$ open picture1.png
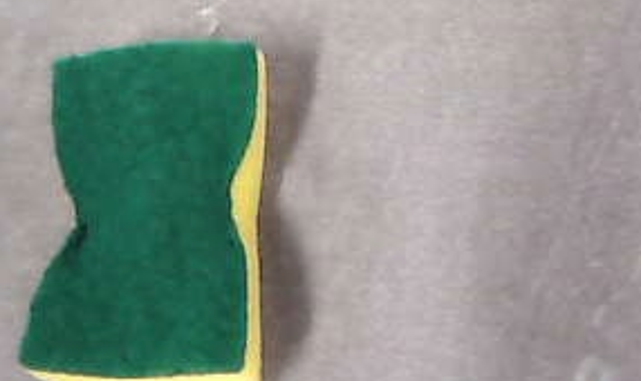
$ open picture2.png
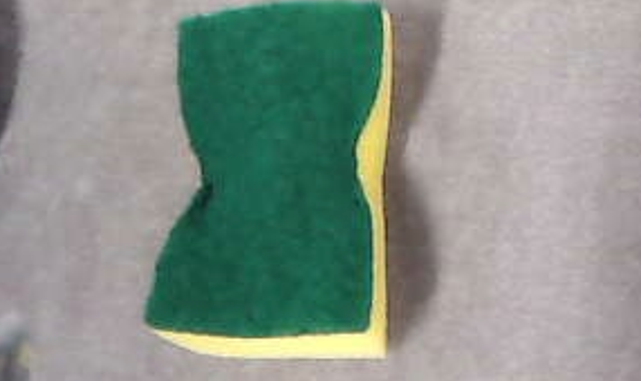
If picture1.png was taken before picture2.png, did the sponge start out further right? No.
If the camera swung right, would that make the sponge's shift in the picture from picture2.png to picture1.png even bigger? Yes.
